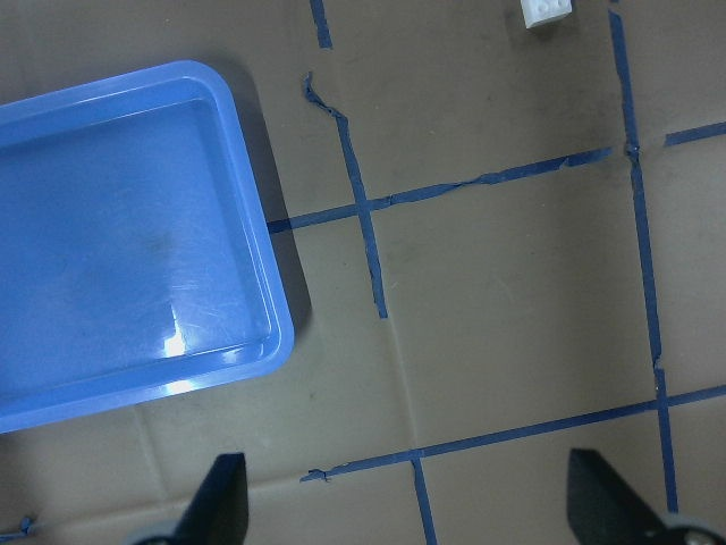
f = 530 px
In the actual world, the surface at (x=483, y=268) is how far from the surface at (x=482, y=487) in inches? Answer in a sentence. -> In the real scene, the surface at (x=483, y=268) and the surface at (x=482, y=487) are separated by 8.5 inches, point to point.
In the actual world, the surface at (x=521, y=503) is how far from the surface at (x=673, y=506) in inches? Answer in a sentence. -> In the real scene, the surface at (x=521, y=503) and the surface at (x=673, y=506) are separated by 6.0 inches, point to point.
In the actual world, the surface at (x=196, y=51) is how far from the surface at (x=647, y=87) in inches? Answer in a sentence. -> In the real scene, the surface at (x=196, y=51) and the surface at (x=647, y=87) are separated by 14.9 inches, point to point.
how far away is the surface at (x=482, y=487) from the camera in this shot
Use inches. Answer in a sentence. -> Relative to the camera, the surface at (x=482, y=487) sits at a depth of 20.2 inches.
Give me the range from the camera to the surface at (x=673, y=506). Use inches. Answer in a sentence. -> The camera sees the surface at (x=673, y=506) at a depth of 20.4 inches.
Please report the distance between the lens and the surface at (x=647, y=87). Use inches. Answer in a sentence. -> The estimated depth of the surface at (x=647, y=87) from the camera is 17.4 inches.
Could you estimate how far the surface at (x=196, y=51) is from the camera in inches? Answer in a sentence. -> The camera is separated from the surface at (x=196, y=51) by 17.2 inches.
How far from the camera would you say the surface at (x=483, y=268) is in inches? Answer in a sentence. -> Looking through the camera, the surface at (x=483, y=268) is about 18.5 inches away.
